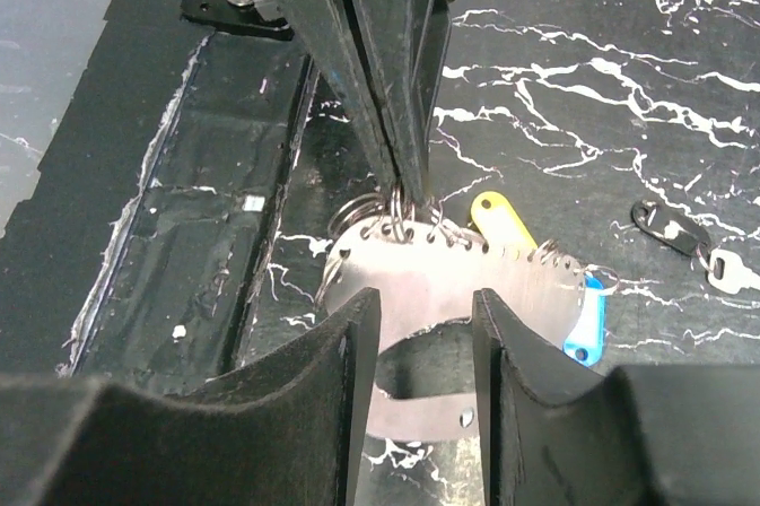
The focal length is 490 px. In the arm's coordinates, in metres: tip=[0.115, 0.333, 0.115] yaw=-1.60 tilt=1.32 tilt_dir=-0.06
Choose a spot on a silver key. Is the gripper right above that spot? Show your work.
Silver key: at (739, 279)
Going straight down, the gripper lands at: (418, 317)
Gap right in the picture ≈ 0.187 m
Gap up in the picture ≈ 0.049 m
Picture right, in the arm's axes = (cos(yaw), sin(yaw)) = (cos(-1.60), sin(-1.60)) = (-0.029, -1.000)
Picture up, in the arm's axes = (-sin(yaw), cos(yaw)) = (1.000, -0.029)
Move = gap right · picture right + gap up · picture up = 0.187 · (-0.029, -1.000) + 0.049 · (1.000, -0.029) = (0.044, -0.188) m
Goal = tip + move = (0.115, 0.333) + (0.044, -0.188) = (0.159, 0.145) m
Length of the move = √(0.044² + (-0.188)²) = 0.193 m
Lined up (within 0.02 m)? 0.193 ≥ 0.02, so no
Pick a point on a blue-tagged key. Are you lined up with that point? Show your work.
Blue-tagged key: at (583, 347)
Going straight down, the gripper lands at: (418, 317)
Gap right in the picture ≈ 0.087 m
Gap up in the picture ≈ 0.009 m (measured in the arm's xy plane; from this camera angle, the point appears below the landing spot)
Picture right, in the arm's axes = (cos(yaw), sin(yaw)) = (cos(-1.60), sin(-1.60)) = (-0.029, -1.000)
Picture up, in the arm's axes = (-sin(yaw), cos(yaw)) = (1.000, -0.029)
Move = gap right · picture right + gap up · picture up = 0.087 · (-0.029, -1.000) + 0.009 · (1.000, -0.029) = (0.006, -0.087) m
Goal = tip + move = (0.115, 0.333) + (0.006, -0.087) = (0.121, 0.246) m
Length of the move = √(0.006² + (-0.087)²) = 0.087 m
Lined up (within 0.02 m)? 0.087 ≥ 0.02, so no
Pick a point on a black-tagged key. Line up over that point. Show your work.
Black-tagged key: at (662, 223)
Going straight down, the gripper lands at: (418, 317)
Gap right in the picture ≈ 0.146 m
Gap up in the picture ≈ 0.082 m
Picture right, in the arm's axes = (cos(yaw), sin(yaw)) = (cos(-1.60), sin(-1.60)) = (-0.029, -1.000)
Picture up, in the arm's axes = (-sin(yaw), cos(yaw)) = (1.000, -0.029)
Move = gap right · picture right + gap up · picture up = 0.146 · (-0.029, -1.000) + 0.082 · (1.000, -0.029) = (0.078, -0.148) m
Goal = tip + move = (0.115, 0.333) + (0.078, -0.148) = (0.193, 0.185) m
Length of the move = √(0.078² + (-0.148)²) = 0.167 m
Lined up before moving (within 0.02 m)? 0.167 ≥ 0.02, so no
